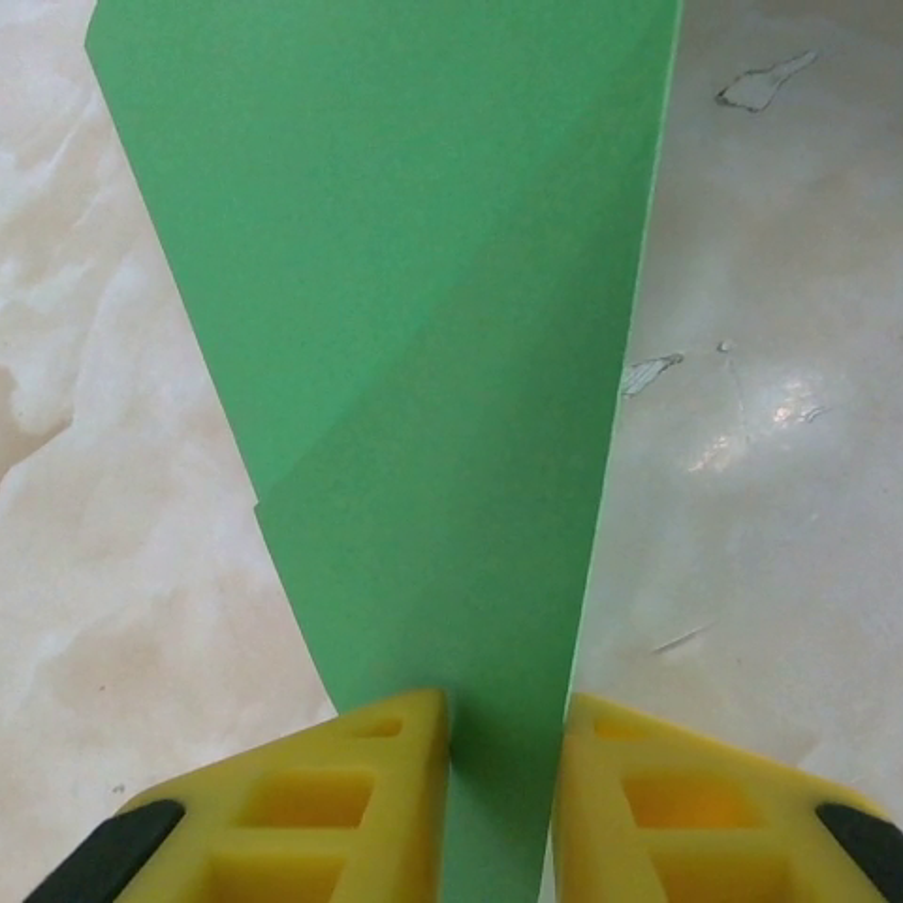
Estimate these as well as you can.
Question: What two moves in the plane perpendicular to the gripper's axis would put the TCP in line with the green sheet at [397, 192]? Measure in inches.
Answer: Left 0.7 in; up 2.3 in.

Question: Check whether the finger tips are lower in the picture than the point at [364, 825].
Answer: No.

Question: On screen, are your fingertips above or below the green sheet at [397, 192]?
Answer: Below.

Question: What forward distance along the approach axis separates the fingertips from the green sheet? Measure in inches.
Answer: Around 2.3 in.

